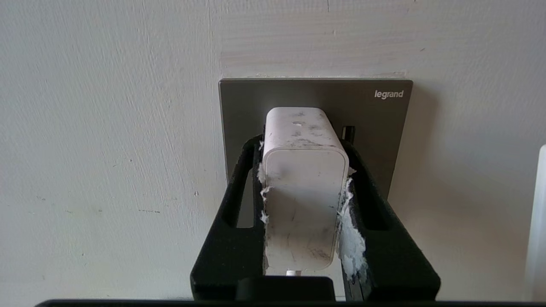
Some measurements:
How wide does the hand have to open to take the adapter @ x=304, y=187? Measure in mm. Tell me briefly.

Roughly 28 mm.

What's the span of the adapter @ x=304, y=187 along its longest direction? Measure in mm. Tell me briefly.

Around 69 mm, longest side.

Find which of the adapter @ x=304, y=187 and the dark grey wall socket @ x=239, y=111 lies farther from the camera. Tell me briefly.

The dark grey wall socket, it's more distant.

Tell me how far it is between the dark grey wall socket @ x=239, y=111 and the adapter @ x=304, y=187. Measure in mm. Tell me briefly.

Best guess: 52 mm.

